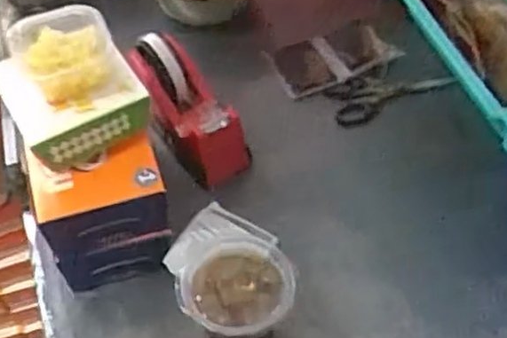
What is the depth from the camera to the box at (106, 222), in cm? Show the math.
Opposite edges: (116, 147), (136, 274)
Real span across the view ≈ 11.9 cm
Span in the image = sqrt((136 - 116)^2 + (274 - 147)^2) = 129 px
Focal length ≈ 650 px
Distance = focal length * real span / span in the image = 650 * 11.9 / 129 = 60.0 cm
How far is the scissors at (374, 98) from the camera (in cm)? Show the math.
Opposite edges: (336, 123), (450, 77)
Real span across the view ≈ 14.2 cm
Span in the image = sqrt((450 - 336)^2 + (123 - 77)^2) = 123 px
Distance = focal length * real span / span in the image = 650 * 14.2 / 123 = 75.0 cm
